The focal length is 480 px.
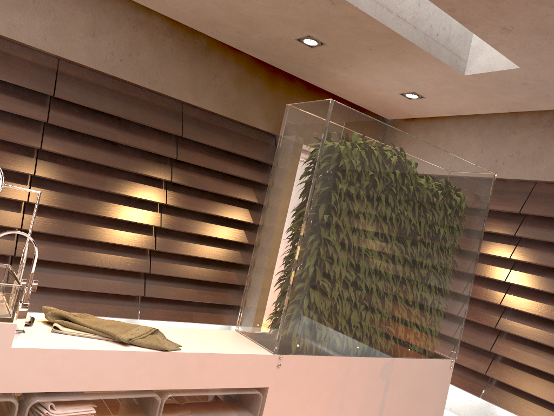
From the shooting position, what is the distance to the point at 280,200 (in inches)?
93.4

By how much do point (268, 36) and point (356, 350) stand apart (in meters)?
2.27

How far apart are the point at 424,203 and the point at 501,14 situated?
105 cm

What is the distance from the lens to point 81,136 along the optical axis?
3538 mm

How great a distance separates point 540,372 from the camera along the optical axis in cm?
359

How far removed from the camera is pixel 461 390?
13.6 ft

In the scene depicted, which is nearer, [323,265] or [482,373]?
[323,265]

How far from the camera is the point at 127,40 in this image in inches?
144

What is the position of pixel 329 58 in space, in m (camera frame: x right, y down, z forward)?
(0.40, -1.13, 3.65)

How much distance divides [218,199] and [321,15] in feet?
6.10

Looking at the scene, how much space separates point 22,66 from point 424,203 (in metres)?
2.78

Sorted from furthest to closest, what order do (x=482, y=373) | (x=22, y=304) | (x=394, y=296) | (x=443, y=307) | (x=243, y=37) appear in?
(x=482, y=373) > (x=243, y=37) > (x=443, y=307) > (x=394, y=296) > (x=22, y=304)

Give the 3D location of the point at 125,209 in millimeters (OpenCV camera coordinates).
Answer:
(-1177, 11, 3735)

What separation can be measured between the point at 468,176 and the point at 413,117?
77.7 inches

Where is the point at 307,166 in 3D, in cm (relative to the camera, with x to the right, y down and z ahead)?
(14, -19, 226)

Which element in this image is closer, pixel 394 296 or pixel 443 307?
pixel 394 296

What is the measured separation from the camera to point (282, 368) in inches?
87.3

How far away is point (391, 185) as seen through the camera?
2.51 m

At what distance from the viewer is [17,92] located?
326cm

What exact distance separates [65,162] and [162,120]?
80 cm

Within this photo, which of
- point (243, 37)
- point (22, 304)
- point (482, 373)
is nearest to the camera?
point (22, 304)

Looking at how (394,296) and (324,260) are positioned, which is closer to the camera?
(324,260)

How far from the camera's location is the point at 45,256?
341 centimetres
